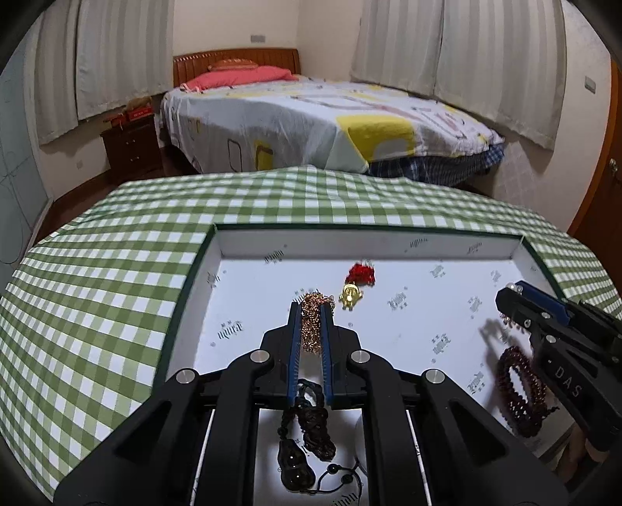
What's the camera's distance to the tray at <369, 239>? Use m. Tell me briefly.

The camera is 0.200 m from the tray at <369, 239>.

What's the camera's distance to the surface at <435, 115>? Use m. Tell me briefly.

The camera is 0.792 m from the surface at <435, 115>.

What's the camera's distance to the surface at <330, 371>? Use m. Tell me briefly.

The camera is 0.072 m from the surface at <330, 371>.

